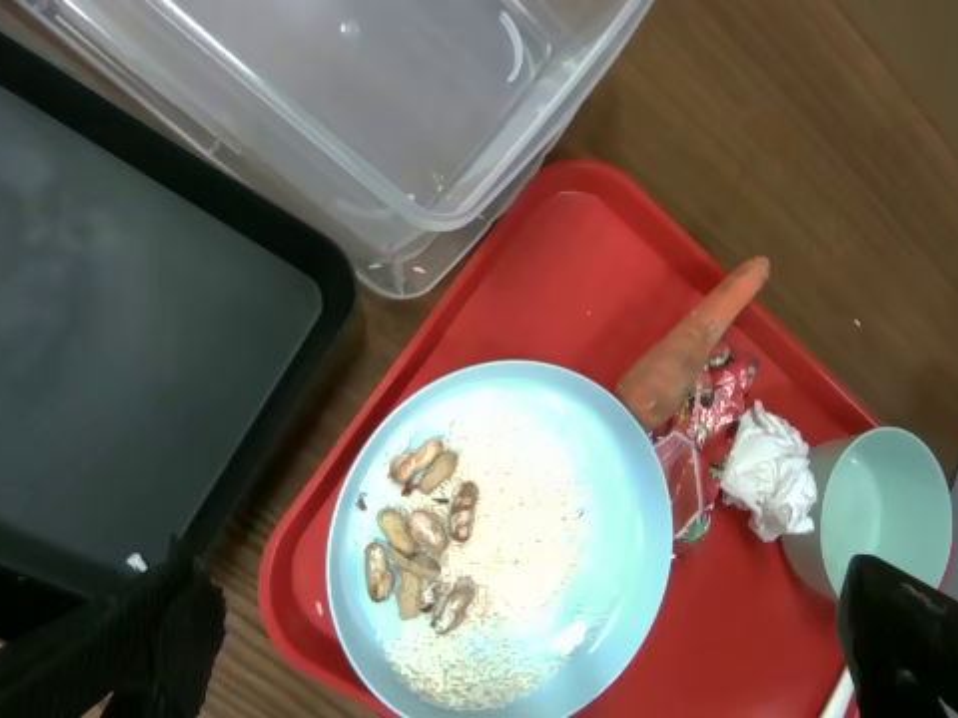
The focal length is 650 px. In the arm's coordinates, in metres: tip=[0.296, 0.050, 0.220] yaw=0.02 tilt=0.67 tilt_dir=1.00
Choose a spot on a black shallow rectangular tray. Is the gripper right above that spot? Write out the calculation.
Black shallow rectangular tray: at (70, 340)
Spot straight below the gripper: (335, 473)
Offset right in the picture: about -0.107 m
Offset up in the picture: about 0.056 m
Picture right, in the arm's axes = (cos(yaw), sin(yaw)) = (cos(0.02), sin(0.02)) = (1.000, 0.020)
Picture up, in the arm's axes = (-sin(yaw), cos(yaw)) = (-0.020, 1.000)
Move = offset right * picture right + offset up * picture up = -0.107 * (1.000, 0.020) + 0.056 * (-0.020, 1.000) = (-0.108, 0.054) m
New position = tip + move = (0.296, 0.050) + (-0.108, 0.054) = (0.188, 0.104) m
Length of the move = sqrt((-0.108)^2 + 0.054^2) = 0.121 m
Lined up (within 0.02 m)? 0.121 >= 0.02, so no
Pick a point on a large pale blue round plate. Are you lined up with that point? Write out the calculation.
Large pale blue round plate: at (549, 419)
Spot straight below the gripper: (335, 473)
Offset right in the picture: about 0.111 m
Offset up in the picture: about 0.025 m
Picture right, in the arm's axes = (cos(yaw), sin(yaw)) = (cos(0.02), sin(0.02)) = (1.000, 0.020)
Picture up, in the arm's axes = (-sin(yaw), cos(yaw)) = (-0.020, 1.000)
Move = offset right * picture right + offset up * picture up = 0.111 * (1.000, 0.020) + 0.025 * (-0.020, 1.000) = (0.111, 0.027) m
New position = tip + move = (0.296, 0.050) + (0.111, 0.027) = (0.407, 0.077) m
Length of the move = sqrt(0.111^2 + 0.027^2) = 0.114 m
Lined up (within 0.02 m)? 0.114 >= 0.02, so no
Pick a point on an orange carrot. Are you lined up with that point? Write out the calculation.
Orange carrot: at (689, 356)
Spot straight below the gripper: (335, 473)
Offset right in the picture: about 0.183 m
Offset up in the picture: about 0.060 m
Picture right, in the arm's axes = (cos(yaw), sin(yaw)) = (cos(0.02), sin(0.02)) = (1.000, 0.020)
Picture up, in the arm's axes = (-sin(yaw), cos(yaw)) = (-0.020, 1.000)
Move = offset right * picture right + offset up * picture up = 0.183 * (1.000, 0.020) + 0.060 * (-0.020, 1.000) = (0.182, 0.064) m
New position = tip + move = (0.296, 0.050) + (0.182, 0.064) = (0.478, 0.114) m
Length of the move = sqrt(0.182^2 + 0.064^2) = 0.193 m
Lined up (within 0.02 m)? 0.193 >= 0.02, so no
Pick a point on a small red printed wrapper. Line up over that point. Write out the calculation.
Small red printed wrapper: at (709, 389)
Spot straight below the gripper: (335, 473)
Offset right in the picture: about 0.217 m
Offset up in the picture: about 0.044 m
Picture right, in the arm's axes = (cos(yaw), sin(yaw)) = (cos(0.02), sin(0.02)) = (1.000, 0.020)
Picture up, in the arm's axes = (-sin(yaw), cos(yaw)) = (-0.020, 1.000)
Move = offset right * picture right + offset up * picture up = 0.217 * (1.000, 0.020) + 0.044 * (-0.020, 1.000) = (0.216, 0.048) m
New position = tip + move = (0.296, 0.050) + (0.216, 0.048) = (0.512, 0.098) m
Length of the move = sqrt(0.216^2 + 0.048^2) = 0.221 m
Lined up to begin with (within 0.02 m)? 0.221 >= 0.02, so no
